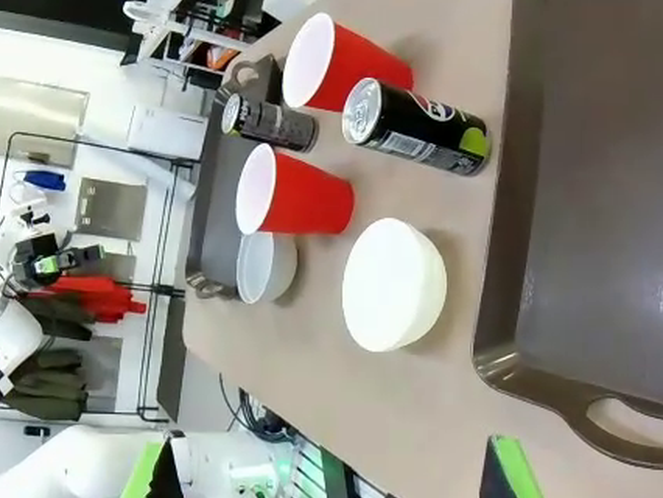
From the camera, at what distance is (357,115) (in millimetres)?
414

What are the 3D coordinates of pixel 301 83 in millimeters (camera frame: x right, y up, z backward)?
(-29, 161, -533)

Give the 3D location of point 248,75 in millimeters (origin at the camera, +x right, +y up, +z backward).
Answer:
(-143, 302, -944)

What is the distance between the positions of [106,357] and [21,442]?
92.7cm

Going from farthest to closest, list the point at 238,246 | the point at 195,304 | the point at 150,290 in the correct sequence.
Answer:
the point at 150,290, the point at 195,304, the point at 238,246

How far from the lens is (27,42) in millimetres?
3397

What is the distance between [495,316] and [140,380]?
401.0 centimetres

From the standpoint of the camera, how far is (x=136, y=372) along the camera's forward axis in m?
3.963

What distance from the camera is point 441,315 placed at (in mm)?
472

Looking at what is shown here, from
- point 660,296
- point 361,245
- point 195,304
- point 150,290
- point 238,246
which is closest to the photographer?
point 660,296

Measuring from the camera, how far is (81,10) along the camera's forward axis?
3.578 metres

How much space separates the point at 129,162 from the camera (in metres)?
3.848

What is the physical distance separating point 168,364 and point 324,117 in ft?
12.184

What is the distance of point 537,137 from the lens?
40.1cm

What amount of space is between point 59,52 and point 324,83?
149.02 inches

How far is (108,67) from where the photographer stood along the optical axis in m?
3.706

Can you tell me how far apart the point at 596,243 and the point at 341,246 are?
32.8 cm

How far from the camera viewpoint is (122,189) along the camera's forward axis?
3834 millimetres

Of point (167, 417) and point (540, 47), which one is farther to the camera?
point (167, 417)

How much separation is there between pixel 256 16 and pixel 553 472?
2999 mm

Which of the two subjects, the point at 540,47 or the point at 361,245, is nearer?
the point at 540,47

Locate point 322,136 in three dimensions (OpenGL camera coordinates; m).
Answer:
(-0.010, 0.143, -0.704)

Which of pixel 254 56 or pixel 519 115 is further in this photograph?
pixel 254 56
